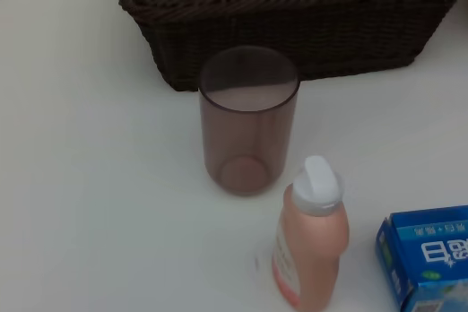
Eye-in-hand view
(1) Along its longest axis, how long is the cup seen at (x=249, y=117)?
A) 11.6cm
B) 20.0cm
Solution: A
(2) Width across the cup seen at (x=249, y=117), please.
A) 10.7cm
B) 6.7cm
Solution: B
